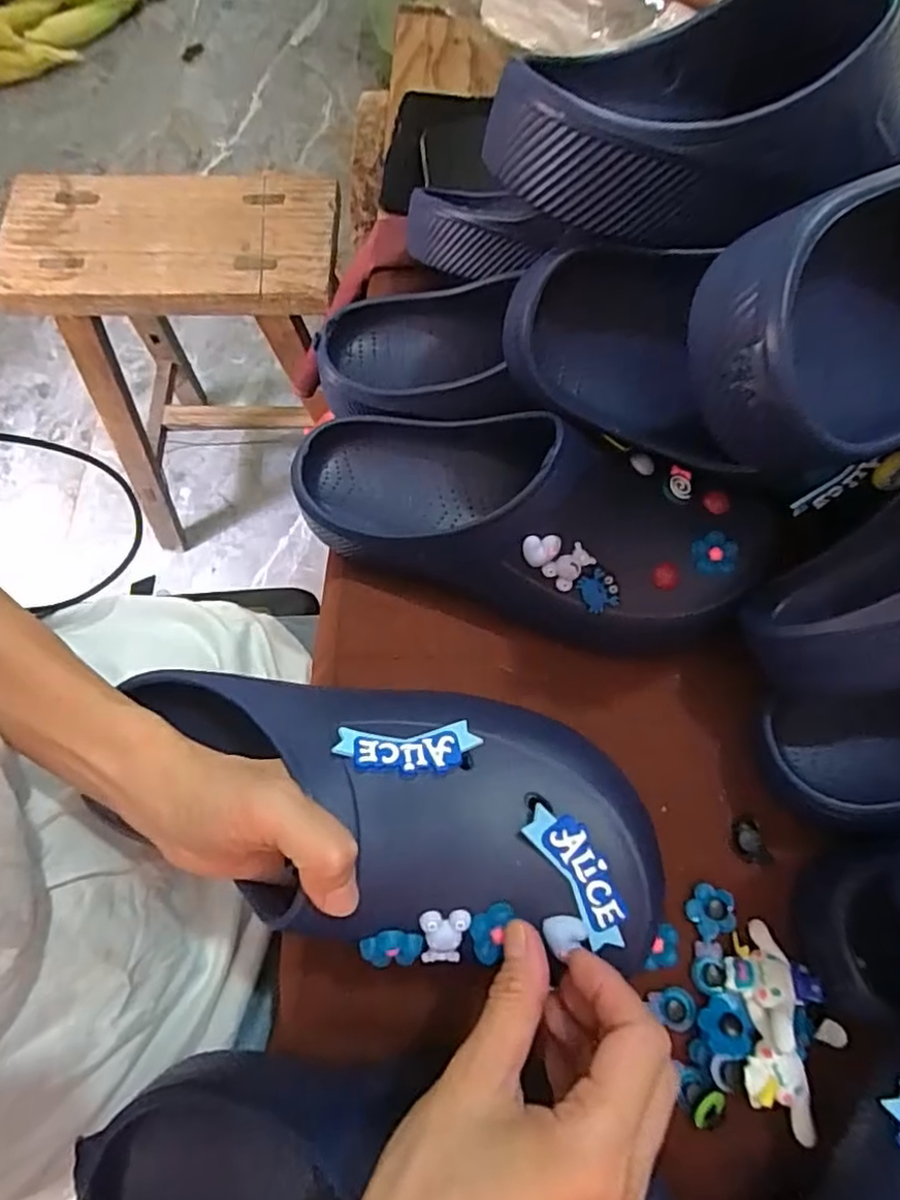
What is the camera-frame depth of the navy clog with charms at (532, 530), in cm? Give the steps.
Edge pixels: (309, 436), (744, 595)
Physical span parallel to the image plane: about 25.9 cm
Span in pixels = sqrt((744 - 309)^2 + (595 - 436)^2) = 463 px
Focal length: about 660 px
Distance from the camera = focal length * physical span / span in pixels = 660 * 25.9 / 463 = 36.9 cm
